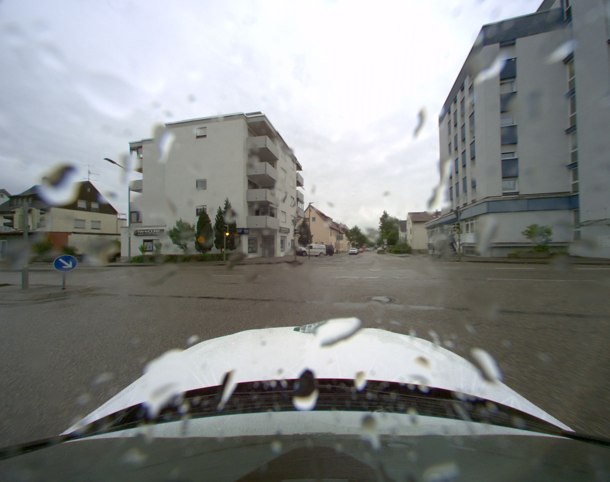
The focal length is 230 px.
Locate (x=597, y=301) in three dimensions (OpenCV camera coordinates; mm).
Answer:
(6495, 1371, 5147)

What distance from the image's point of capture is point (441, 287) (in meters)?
7.04

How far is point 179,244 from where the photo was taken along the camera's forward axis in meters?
21.3

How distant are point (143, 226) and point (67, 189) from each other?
53.4 ft

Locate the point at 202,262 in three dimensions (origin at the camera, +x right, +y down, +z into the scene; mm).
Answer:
(-9070, 1933, 19307)

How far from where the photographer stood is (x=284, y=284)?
826 centimetres

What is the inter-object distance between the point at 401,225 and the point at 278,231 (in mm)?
59783

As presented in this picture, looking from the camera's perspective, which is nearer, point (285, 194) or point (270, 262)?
point (270, 262)

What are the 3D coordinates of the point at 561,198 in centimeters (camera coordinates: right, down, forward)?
(1977, -315, 1789)

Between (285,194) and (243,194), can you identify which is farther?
(285,194)

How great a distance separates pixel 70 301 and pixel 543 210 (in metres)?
28.7

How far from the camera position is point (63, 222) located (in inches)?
1152

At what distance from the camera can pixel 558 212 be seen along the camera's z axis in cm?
1805

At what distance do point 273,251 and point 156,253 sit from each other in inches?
454

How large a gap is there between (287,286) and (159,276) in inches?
300

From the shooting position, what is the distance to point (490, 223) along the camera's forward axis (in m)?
19.5

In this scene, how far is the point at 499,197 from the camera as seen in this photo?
19073 mm

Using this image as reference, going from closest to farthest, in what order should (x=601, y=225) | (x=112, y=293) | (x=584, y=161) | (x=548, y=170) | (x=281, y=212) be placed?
(x=112, y=293) < (x=601, y=225) < (x=584, y=161) < (x=548, y=170) < (x=281, y=212)

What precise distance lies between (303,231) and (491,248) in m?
23.2

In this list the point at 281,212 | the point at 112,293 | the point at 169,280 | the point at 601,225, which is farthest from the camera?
the point at 281,212

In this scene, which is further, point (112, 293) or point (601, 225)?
point (601, 225)

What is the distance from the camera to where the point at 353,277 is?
9.49 m

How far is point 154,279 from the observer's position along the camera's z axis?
10.6m
